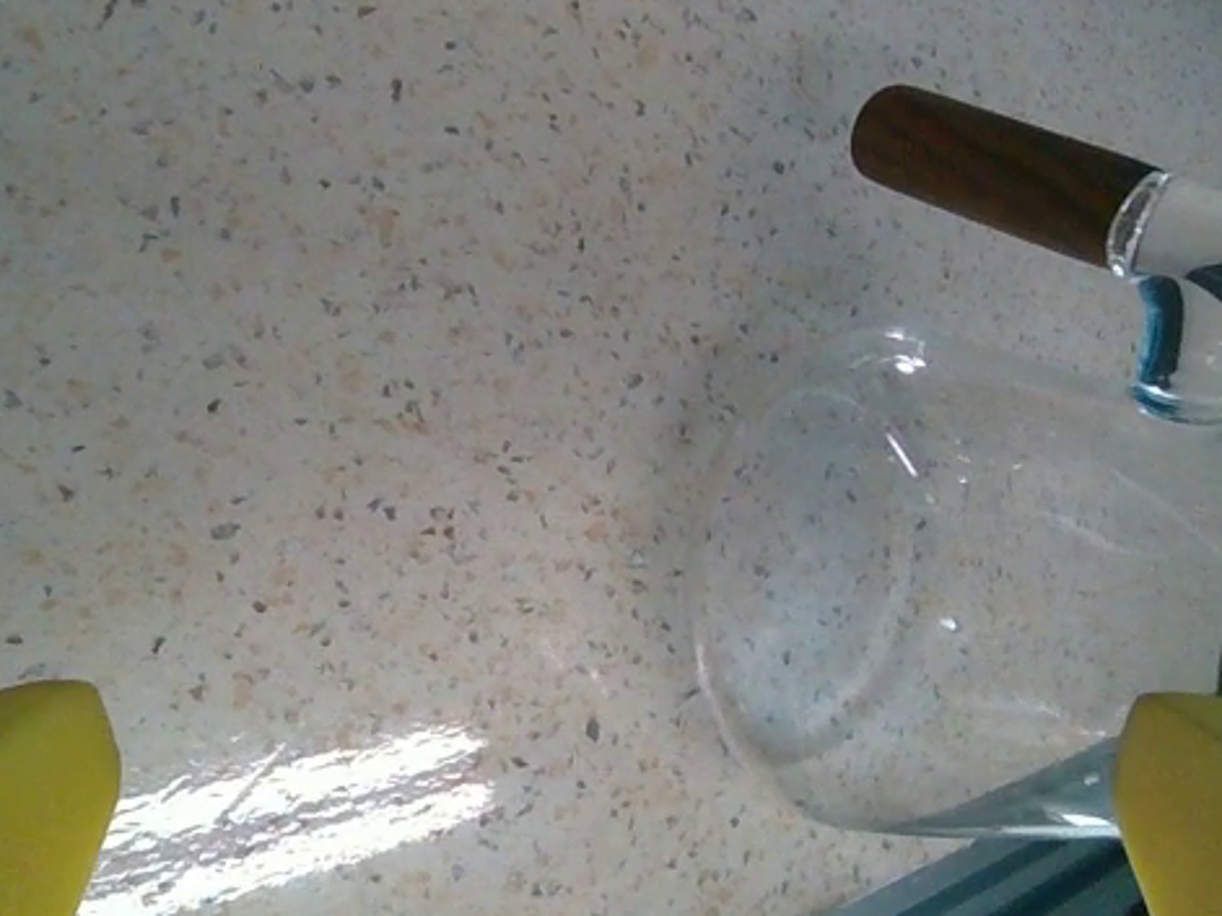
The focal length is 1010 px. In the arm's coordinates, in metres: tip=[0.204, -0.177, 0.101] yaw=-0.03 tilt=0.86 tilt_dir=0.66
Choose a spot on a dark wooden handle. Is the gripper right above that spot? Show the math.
Dark wooden handle: at (1049, 190)
Where the gripper would land: (235, 600)
Gap right in the image ≈ 0.123 m
Gap up in the image ≈ 0.071 m
Image right, in the arm's axes = (cos(yaw), sin(yaw)) = (cos(-0.03), sin(-0.03)) = (1.000, -0.030)
Image up, in the arm's axes = (-sin(yaw), cos(yaw)) = (0.030, 1.000)
Move = gap right · image right + gap up · image up = 0.123 · (1.000, -0.030) + 0.071 · (0.030, 1.000) = (0.125, 0.067) m
New position = tip + move = (0.204, -0.177) + (0.125, 0.067) = (0.329, -0.110) m
Distance to move = √(0.125² + 0.067²) = 0.142 m
Lined up (within 0.02 m)? 0.142 ≥ 0.02, so no
